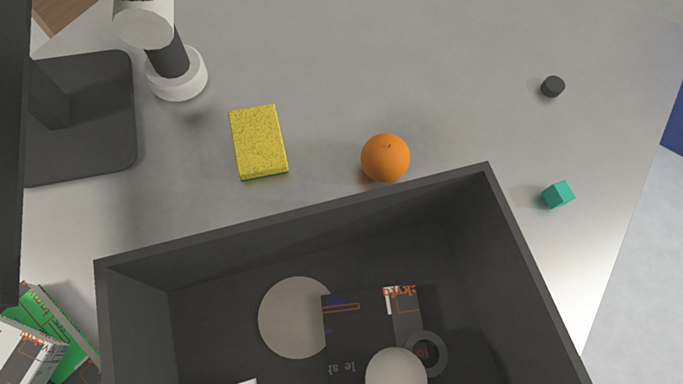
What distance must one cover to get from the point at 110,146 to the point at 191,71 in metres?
0.161

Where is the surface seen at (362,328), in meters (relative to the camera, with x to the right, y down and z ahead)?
(0.026, 0.170, 0.495)

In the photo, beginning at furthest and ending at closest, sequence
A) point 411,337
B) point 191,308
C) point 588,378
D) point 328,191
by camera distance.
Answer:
1. point 328,191
2. point 191,308
3. point 411,337
4. point 588,378

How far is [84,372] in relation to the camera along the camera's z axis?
1.479 ft

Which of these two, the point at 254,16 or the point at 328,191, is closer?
the point at 328,191

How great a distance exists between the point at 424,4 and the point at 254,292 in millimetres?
589

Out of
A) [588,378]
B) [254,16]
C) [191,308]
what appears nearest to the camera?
[588,378]

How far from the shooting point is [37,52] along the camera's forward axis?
643 mm

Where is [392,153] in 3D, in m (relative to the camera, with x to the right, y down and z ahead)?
(0.069, -0.052, 0.543)

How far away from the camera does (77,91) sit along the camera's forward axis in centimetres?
60.9

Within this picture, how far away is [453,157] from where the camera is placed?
621 mm

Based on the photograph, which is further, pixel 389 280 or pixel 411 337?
pixel 389 280

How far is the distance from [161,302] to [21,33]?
0.375 metres

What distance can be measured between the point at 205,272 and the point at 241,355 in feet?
0.375

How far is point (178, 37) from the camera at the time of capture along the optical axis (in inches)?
22.03

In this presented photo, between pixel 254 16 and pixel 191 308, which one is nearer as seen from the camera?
pixel 191 308

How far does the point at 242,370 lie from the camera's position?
0.487 metres

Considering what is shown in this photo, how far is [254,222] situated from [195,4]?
509 mm

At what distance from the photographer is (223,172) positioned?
0.586 m

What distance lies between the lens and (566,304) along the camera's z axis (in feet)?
1.795

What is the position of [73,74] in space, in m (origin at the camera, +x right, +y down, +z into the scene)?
(-0.416, -0.183, 0.620)

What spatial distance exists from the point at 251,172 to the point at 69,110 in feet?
0.973

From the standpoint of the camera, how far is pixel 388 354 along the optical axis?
425 mm
